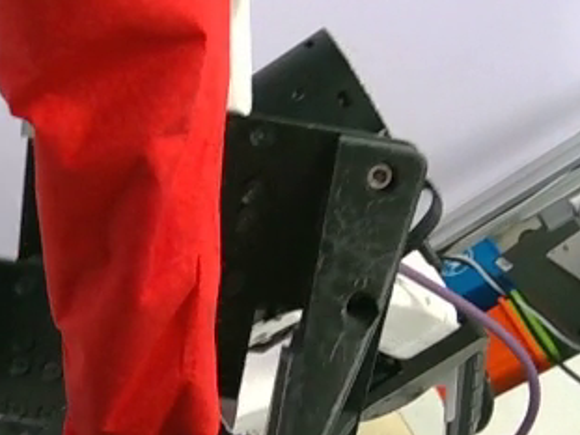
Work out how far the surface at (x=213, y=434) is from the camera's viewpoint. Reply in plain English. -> The depth at the surface at (x=213, y=434) is 84 millimetres.
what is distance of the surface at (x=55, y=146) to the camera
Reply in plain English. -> From where the picture was taken, the surface at (x=55, y=146) is about 70 millimetres away.
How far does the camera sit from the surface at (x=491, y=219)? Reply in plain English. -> The surface at (x=491, y=219) is at a depth of 809 millimetres.
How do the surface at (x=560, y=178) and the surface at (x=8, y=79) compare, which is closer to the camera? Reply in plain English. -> The nearer to the camera, of the surface at (x=560, y=178) and the surface at (x=8, y=79), is the surface at (x=8, y=79).
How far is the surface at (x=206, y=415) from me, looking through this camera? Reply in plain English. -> The surface at (x=206, y=415) is at a depth of 82 millimetres.
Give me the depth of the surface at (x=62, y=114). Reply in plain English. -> The surface at (x=62, y=114) is at a depth of 69 millimetres.
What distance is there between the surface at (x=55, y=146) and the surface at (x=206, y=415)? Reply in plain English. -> Going straight from the surface at (x=55, y=146) to the surface at (x=206, y=415) covers 35 millimetres.
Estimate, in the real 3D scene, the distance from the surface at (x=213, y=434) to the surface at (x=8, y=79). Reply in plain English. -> The segment joining the surface at (x=213, y=434) and the surface at (x=8, y=79) has a length of 45 millimetres.
